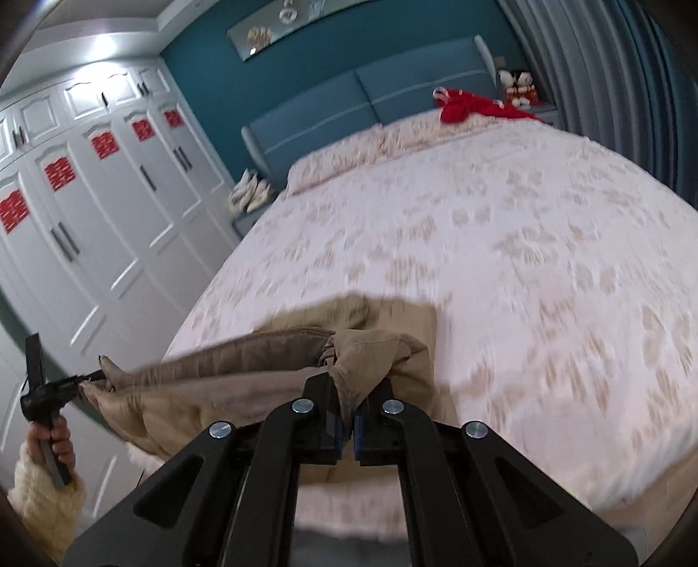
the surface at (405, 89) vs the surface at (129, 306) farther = The surface at (405, 89).
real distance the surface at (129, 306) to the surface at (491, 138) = 207.6cm.
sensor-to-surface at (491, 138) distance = 102.5cm.
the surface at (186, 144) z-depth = 172.3cm.
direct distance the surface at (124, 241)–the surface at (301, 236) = 113.4cm.
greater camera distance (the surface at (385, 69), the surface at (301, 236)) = The surface at (385, 69).
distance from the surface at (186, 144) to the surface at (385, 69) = 166.7cm.
